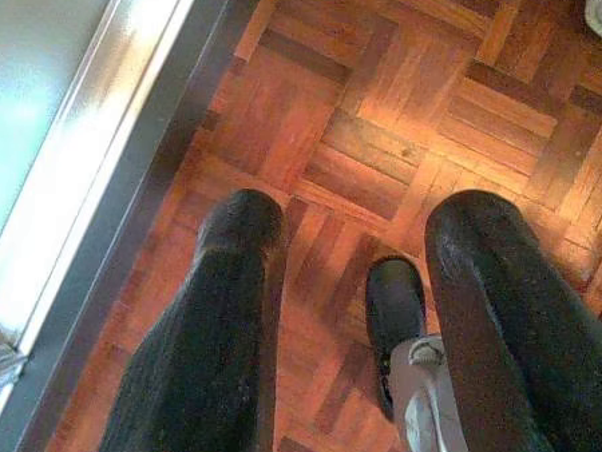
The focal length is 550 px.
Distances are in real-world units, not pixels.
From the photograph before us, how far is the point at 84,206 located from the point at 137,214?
6.0 centimetres

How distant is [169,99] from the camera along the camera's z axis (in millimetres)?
594

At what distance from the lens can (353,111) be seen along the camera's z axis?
653 mm

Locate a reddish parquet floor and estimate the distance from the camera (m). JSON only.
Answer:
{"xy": [419, 100], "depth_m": 0.642}

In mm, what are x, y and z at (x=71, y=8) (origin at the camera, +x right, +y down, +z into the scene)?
(-213, -201, 494)

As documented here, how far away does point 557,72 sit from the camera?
2.038ft

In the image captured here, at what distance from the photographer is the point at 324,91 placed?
653 mm

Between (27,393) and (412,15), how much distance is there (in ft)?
2.07

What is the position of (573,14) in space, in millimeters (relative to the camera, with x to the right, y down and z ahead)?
(322, -250, 615)

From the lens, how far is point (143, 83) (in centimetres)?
57.3

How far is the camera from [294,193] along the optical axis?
26.27 inches

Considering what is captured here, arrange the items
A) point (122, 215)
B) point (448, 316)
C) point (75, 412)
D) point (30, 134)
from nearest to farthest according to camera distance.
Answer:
1. point (448, 316)
2. point (30, 134)
3. point (122, 215)
4. point (75, 412)

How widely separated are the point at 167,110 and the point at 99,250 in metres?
0.17

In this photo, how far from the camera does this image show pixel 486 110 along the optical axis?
634 mm

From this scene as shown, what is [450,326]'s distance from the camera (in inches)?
3.82

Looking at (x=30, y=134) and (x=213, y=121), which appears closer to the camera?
(x=30, y=134)

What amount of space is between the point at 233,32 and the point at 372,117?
195 millimetres

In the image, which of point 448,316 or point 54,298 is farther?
point 54,298
